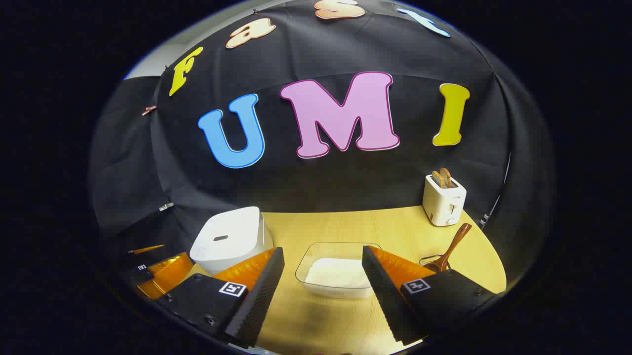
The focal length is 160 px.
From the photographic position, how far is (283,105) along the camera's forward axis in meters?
0.479

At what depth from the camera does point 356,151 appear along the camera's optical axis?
0.554m

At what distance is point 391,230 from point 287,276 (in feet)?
1.448

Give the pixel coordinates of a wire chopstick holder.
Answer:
(428, 260)

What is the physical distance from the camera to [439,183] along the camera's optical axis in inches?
20.06

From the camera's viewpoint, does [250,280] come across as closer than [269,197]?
Yes

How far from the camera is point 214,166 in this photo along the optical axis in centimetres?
61.3

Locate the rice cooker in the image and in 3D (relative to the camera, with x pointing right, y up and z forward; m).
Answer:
(228, 240), at (-0.244, -0.181, 0.363)

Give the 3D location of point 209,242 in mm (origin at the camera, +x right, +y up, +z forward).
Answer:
(-314, -198, 354)

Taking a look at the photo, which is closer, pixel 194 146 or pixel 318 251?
pixel 318 251

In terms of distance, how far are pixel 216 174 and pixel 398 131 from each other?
0.798 meters

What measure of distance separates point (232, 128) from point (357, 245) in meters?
0.635

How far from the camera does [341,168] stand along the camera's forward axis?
60.2cm

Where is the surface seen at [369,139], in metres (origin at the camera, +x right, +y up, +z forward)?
(0.185, 0.172, 0.517)

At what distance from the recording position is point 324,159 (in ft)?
1.920

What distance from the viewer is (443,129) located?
44.5cm

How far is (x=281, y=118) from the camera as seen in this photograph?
505 millimetres

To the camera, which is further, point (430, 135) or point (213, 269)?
point (430, 135)

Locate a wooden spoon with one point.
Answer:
(460,235)

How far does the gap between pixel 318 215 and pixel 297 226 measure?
0.126 m

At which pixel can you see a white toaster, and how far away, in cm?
(443, 198), 44.4 cm
